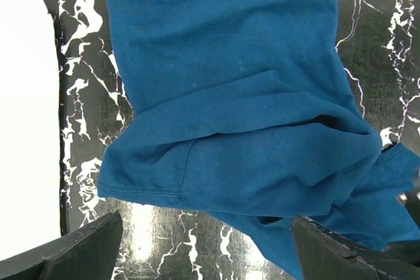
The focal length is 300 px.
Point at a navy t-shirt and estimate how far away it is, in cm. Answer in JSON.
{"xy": [241, 127], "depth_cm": 23.4}
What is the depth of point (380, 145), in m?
0.264
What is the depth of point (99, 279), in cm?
12.0
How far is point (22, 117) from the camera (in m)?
0.278
